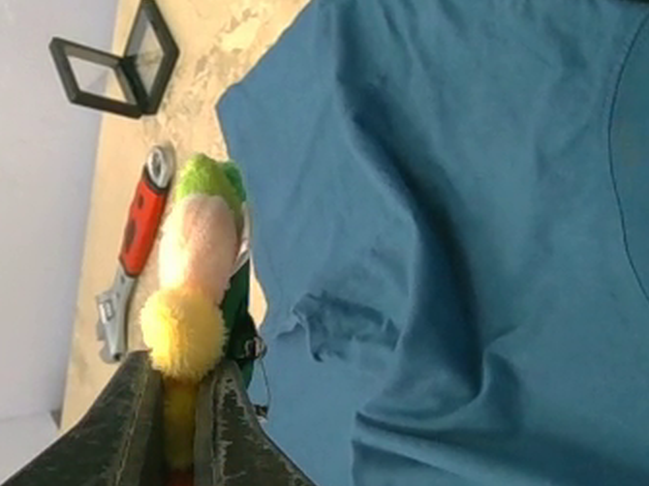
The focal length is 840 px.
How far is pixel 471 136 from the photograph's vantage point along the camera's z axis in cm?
40.4

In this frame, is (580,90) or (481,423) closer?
(580,90)

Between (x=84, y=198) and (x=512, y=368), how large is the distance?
0.62 m

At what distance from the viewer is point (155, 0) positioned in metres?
0.68

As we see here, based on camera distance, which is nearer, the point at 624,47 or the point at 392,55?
the point at 624,47

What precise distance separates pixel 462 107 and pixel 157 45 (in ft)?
1.13

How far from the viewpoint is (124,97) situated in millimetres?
701

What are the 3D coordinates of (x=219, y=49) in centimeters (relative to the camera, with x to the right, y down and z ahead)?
(-7.6, -14.0, 59.9)

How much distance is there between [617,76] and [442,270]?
116 millimetres

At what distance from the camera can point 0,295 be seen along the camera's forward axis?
0.90 metres

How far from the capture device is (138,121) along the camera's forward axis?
72.5 cm

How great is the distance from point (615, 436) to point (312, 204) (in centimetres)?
23.0

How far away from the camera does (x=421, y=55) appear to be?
1.386 ft

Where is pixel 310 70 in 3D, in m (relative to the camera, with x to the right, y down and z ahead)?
(-0.009, -0.103, 0.504)

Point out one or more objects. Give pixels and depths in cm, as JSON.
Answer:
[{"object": "garment", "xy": [560, 361], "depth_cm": 37.2}, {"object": "rainbow flower", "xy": [188, 287], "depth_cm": 13.6}]

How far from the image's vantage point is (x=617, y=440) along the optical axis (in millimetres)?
351

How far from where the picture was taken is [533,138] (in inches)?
14.65

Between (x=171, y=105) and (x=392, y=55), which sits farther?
(x=171, y=105)
